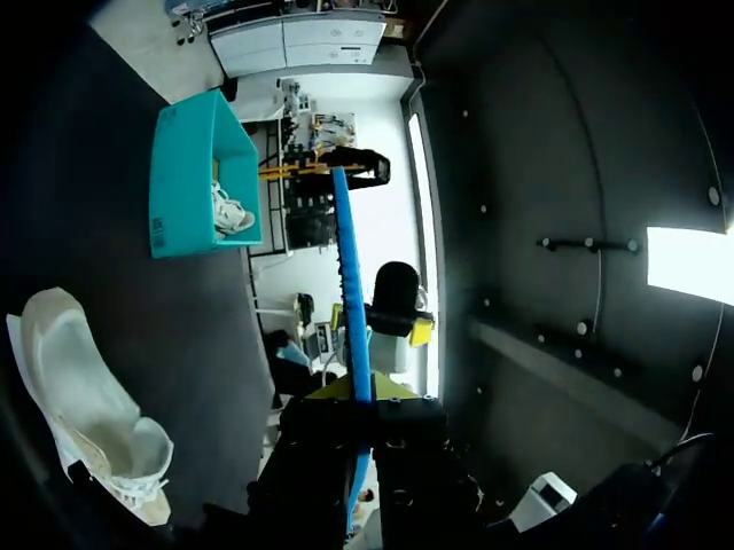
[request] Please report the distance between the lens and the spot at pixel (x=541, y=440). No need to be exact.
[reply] 189 centimeters.
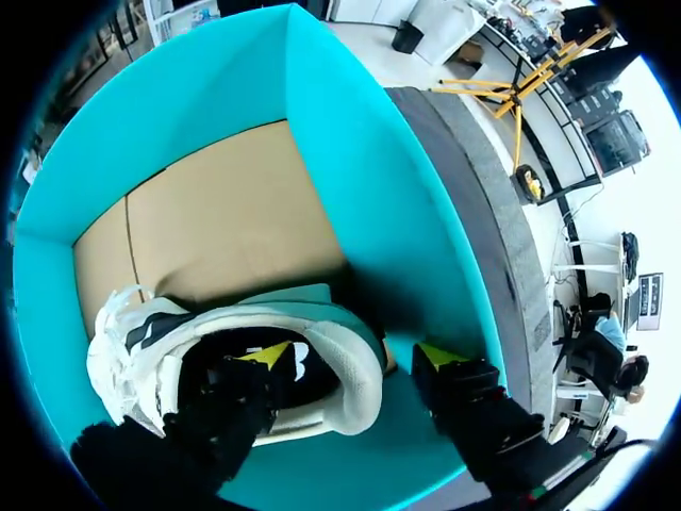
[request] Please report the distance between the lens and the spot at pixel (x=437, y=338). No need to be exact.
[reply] 11 centimeters.
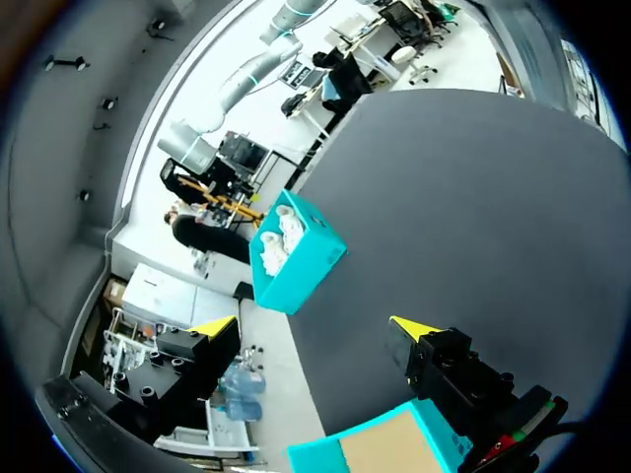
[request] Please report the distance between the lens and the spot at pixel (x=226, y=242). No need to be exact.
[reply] 269 centimeters.
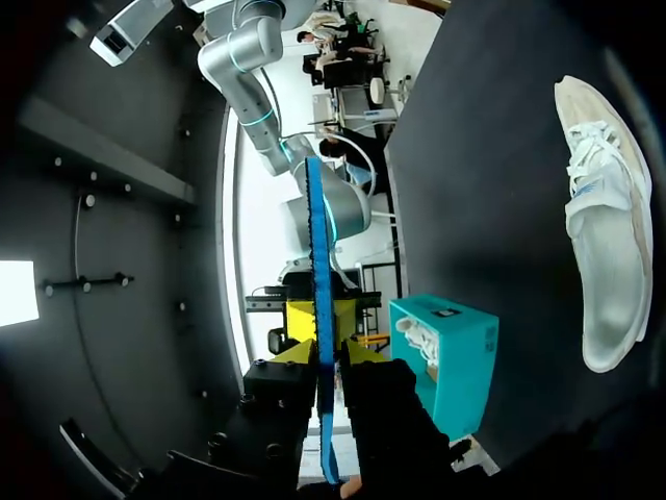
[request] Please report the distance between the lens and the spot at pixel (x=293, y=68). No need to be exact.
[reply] 326 centimeters.
